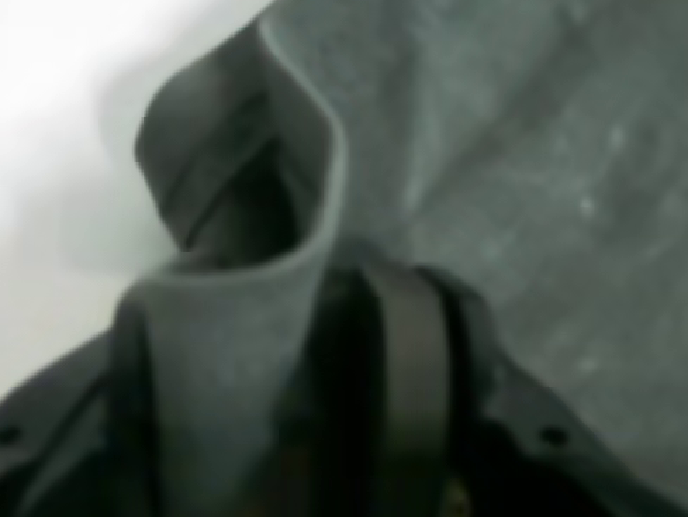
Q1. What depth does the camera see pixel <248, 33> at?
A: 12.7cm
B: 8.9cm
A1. A

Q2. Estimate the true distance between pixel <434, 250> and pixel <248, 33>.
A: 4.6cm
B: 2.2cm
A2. A

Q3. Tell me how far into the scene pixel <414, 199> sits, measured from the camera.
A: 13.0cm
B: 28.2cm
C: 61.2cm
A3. A

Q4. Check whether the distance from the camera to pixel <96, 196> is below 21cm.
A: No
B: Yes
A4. B

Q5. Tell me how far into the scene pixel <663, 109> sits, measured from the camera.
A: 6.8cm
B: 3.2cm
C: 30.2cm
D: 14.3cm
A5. D

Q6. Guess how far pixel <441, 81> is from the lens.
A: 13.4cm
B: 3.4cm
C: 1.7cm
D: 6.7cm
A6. A

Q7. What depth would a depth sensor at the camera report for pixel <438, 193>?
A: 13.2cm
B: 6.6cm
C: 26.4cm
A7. A

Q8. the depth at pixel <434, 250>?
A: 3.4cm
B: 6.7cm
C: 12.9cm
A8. C

